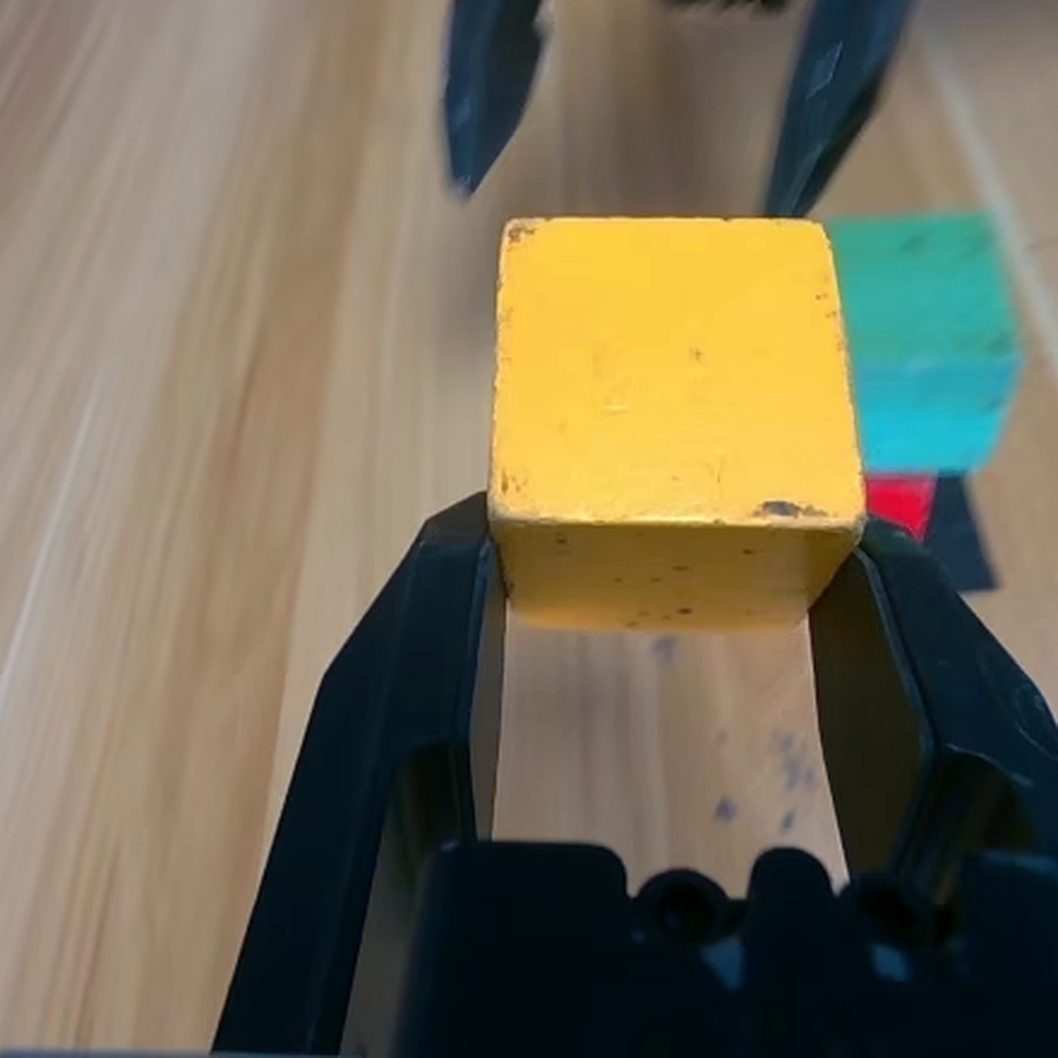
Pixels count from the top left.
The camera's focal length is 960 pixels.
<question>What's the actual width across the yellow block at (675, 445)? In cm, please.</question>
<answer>It's about 3.8 centimeters across.</answer>
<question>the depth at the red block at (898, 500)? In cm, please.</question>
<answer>Close to 22.5 centimeters.</answer>
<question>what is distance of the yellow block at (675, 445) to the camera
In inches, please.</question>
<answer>Around 3.9 inches.</answer>
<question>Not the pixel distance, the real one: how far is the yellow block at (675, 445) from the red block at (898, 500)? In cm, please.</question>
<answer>The distance is about 14.1 centimeters.</answer>
